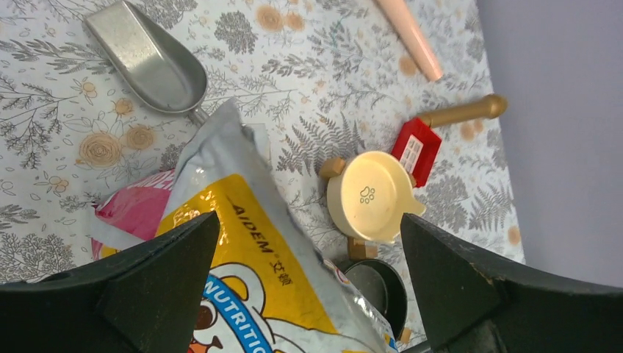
Taking point (132, 221) as the reference, how far behind it is point (526, 224) in depth?
45.1 centimeters

Has point (472, 146) got more than 35 centimeters of space between it and the camera?
yep

Answer this for the image: point (65, 212) closer to the camera than point (299, 175)?
yep

Point (596, 337) — depth?
5.1 centimeters

Could you estimate how far point (328, 43) is from the camera?
50.2 centimeters

Straight-line distance, point (596, 337) to point (132, 221)?
24.9 centimeters

